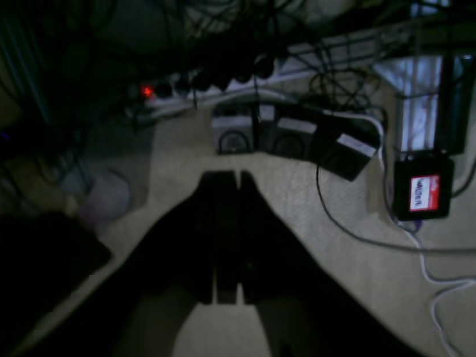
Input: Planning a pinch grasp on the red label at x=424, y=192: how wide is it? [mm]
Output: 54
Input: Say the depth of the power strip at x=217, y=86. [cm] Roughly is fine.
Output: 61
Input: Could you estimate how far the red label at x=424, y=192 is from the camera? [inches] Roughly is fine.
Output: 24
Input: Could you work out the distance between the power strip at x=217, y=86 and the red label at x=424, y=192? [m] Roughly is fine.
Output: 0.46
